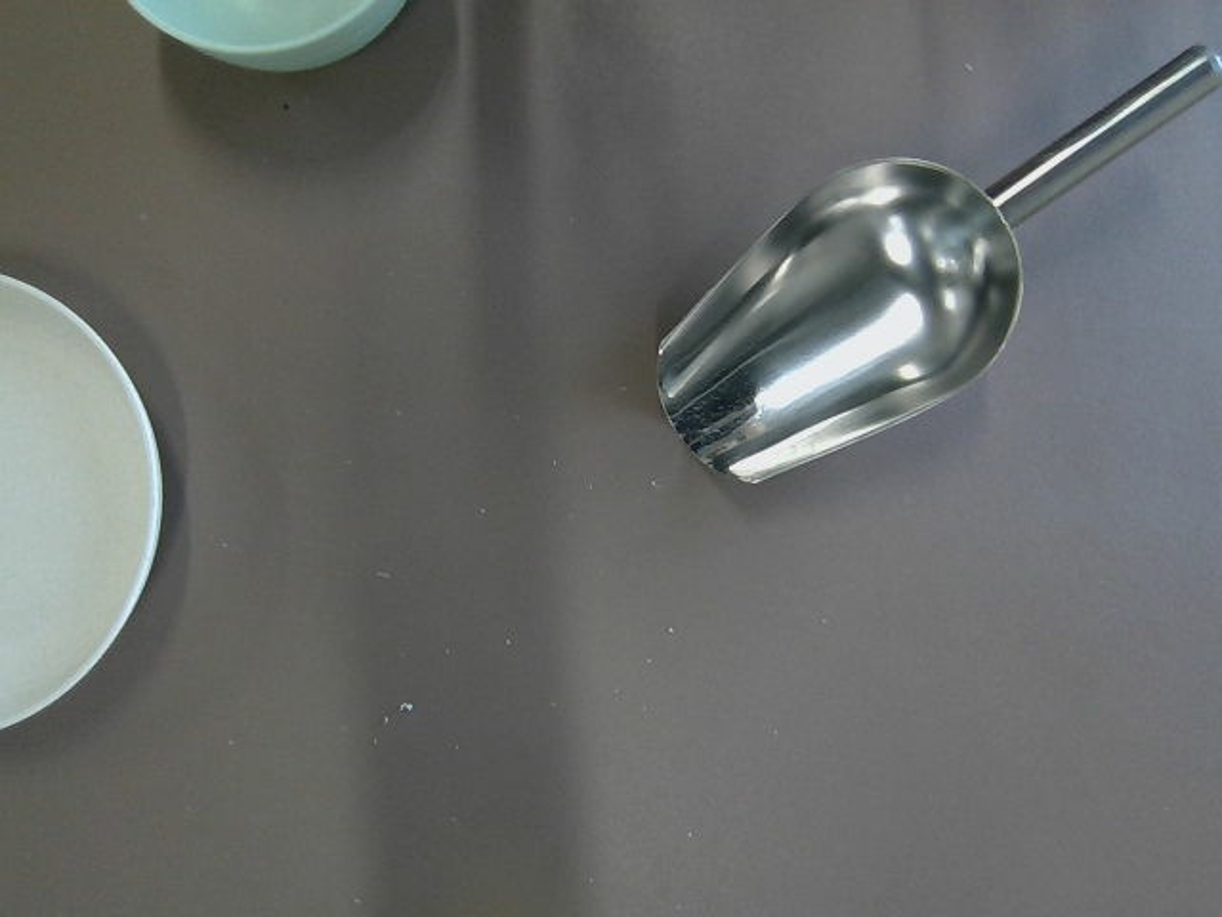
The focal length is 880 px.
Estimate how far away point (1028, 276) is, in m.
0.378
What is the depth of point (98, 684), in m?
0.390
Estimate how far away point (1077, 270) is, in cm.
37.7
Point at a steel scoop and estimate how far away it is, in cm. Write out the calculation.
Location: (850, 325)
Opposite edges: (885, 160), (1011, 329)
Apparent size = √((1011 − 885)² + (329 − 160)²) = 211 px
True size ≈ 8.1 cm
Distance = focal length × true size / apparent size = 880 × 8.1 / 211 = 33.8 cm
